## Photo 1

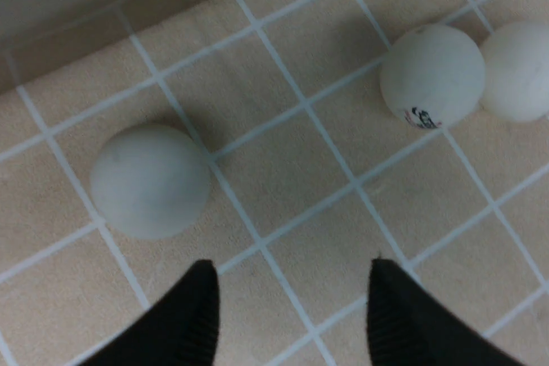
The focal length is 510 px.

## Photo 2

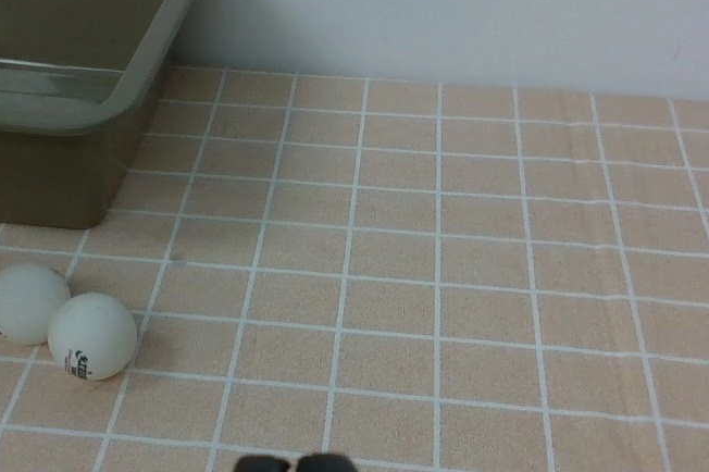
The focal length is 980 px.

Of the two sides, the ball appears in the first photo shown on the left.
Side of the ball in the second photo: left.
